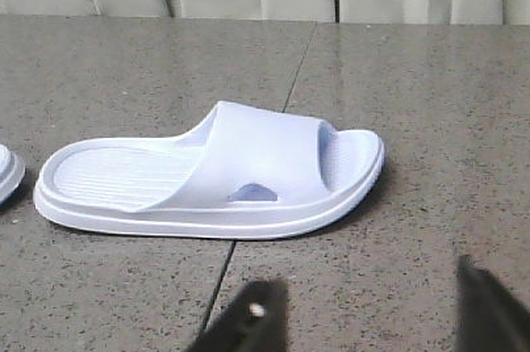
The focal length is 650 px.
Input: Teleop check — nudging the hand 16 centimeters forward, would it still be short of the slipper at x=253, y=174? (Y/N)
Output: Y.
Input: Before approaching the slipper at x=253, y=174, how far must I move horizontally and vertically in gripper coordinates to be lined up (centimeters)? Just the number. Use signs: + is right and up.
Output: -7.2, -9.3
